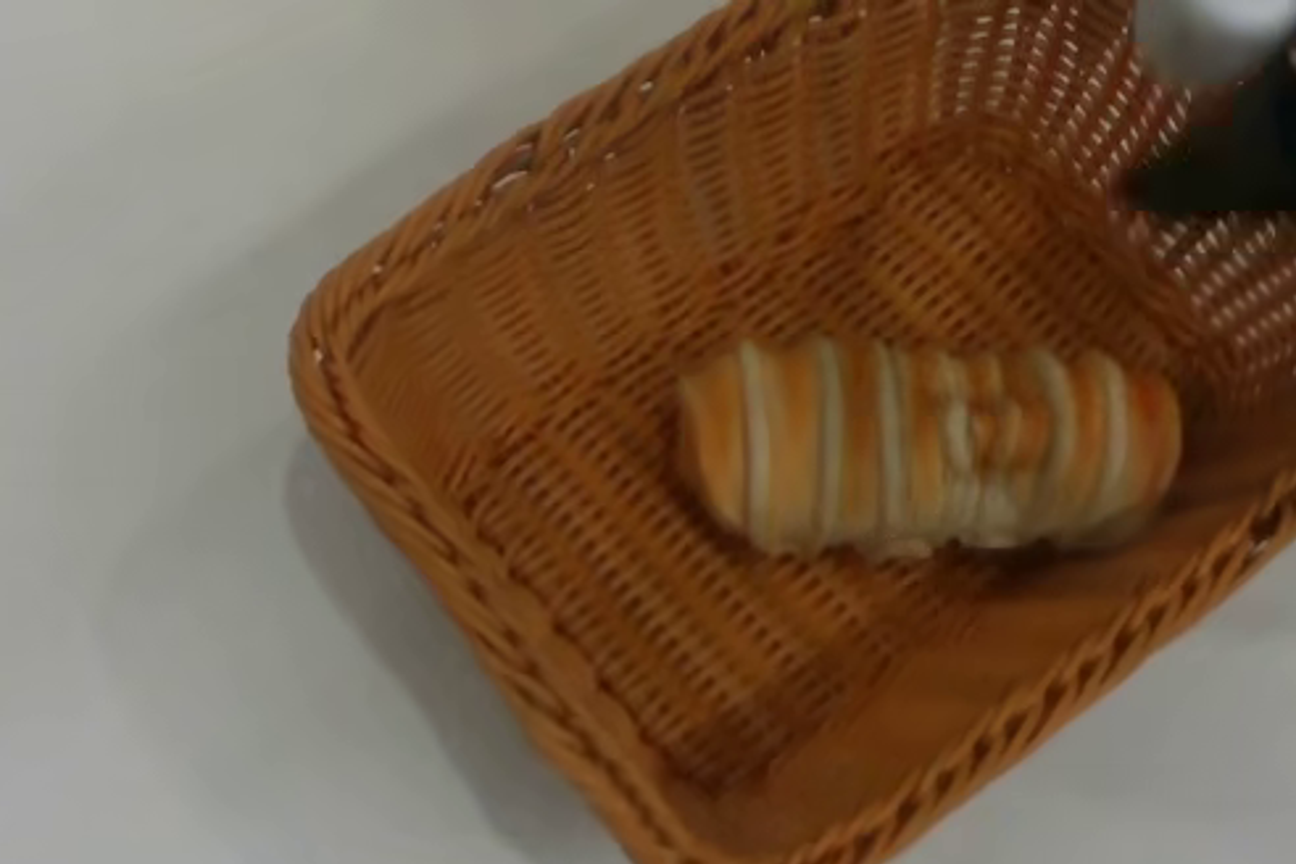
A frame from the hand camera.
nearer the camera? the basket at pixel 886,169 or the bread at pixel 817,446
It's the bread.
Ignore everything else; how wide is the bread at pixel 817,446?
It's about 5.8 cm across.
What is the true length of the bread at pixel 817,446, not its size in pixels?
I'd say 14.5 cm.
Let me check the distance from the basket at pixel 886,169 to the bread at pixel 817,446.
About 12.7 cm.
